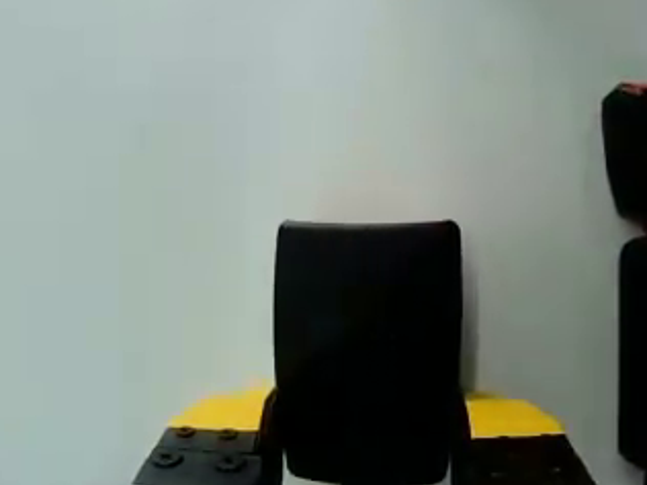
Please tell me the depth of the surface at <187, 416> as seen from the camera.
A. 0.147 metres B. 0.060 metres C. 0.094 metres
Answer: C. 0.094 metres
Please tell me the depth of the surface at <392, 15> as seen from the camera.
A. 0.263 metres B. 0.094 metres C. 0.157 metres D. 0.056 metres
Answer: C. 0.157 metres
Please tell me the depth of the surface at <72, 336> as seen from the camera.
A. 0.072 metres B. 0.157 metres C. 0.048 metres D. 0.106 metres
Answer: B. 0.157 metres
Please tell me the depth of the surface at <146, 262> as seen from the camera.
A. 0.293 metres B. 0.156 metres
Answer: B. 0.156 metres
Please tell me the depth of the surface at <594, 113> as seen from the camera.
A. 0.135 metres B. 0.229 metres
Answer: A. 0.135 metres
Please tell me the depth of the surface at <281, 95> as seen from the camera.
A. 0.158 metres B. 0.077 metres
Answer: A. 0.158 metres
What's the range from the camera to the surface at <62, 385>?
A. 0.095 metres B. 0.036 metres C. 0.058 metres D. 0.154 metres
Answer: D. 0.154 metres
